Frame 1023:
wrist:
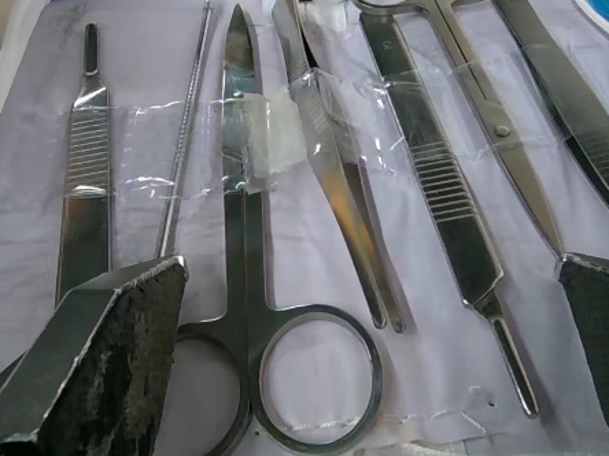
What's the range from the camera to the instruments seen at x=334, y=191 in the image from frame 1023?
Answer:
114 mm
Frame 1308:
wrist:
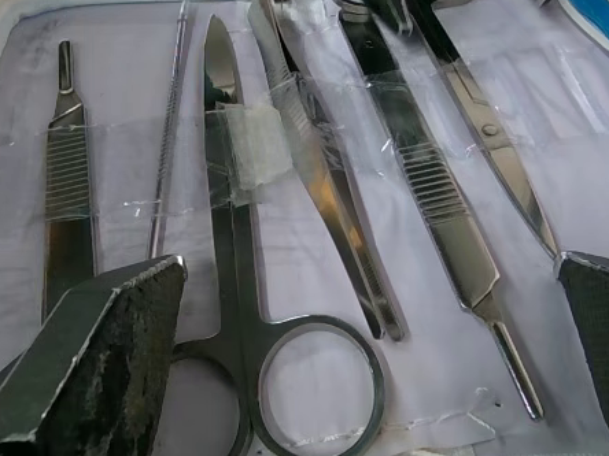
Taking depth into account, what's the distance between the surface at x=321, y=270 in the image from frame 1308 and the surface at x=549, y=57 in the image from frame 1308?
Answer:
89 mm
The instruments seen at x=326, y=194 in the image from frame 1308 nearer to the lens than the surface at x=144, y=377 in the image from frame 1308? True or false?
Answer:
False
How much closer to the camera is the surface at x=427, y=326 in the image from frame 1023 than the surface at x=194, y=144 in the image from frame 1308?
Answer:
32 mm
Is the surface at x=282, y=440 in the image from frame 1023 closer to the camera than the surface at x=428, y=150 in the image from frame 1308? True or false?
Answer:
True
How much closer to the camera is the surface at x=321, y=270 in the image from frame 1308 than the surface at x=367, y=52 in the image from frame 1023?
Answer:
36 mm
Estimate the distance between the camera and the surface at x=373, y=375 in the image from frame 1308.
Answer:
95 mm
